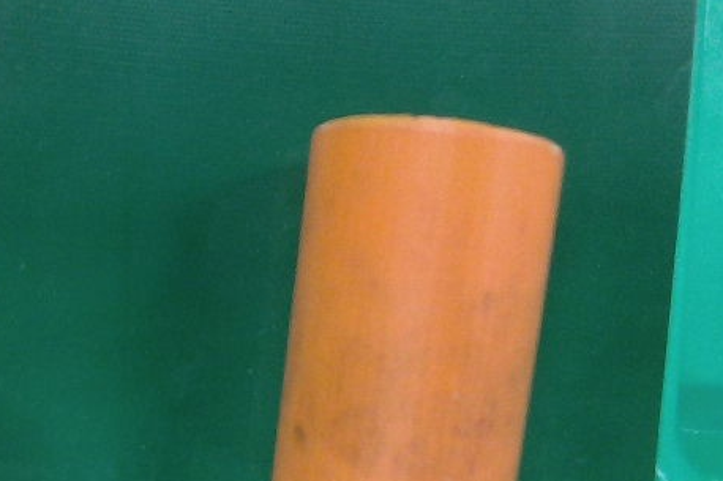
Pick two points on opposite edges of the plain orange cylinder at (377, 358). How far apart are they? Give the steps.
Real span ≈ 4.5 cm
Opposite edges: (289, 346), (531, 379)
Apparent span = √((531 - 289)² + (379 - 346)²) = 244 px
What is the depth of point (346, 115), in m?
0.152
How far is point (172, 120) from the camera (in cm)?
14.9
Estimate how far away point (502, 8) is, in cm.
15.1
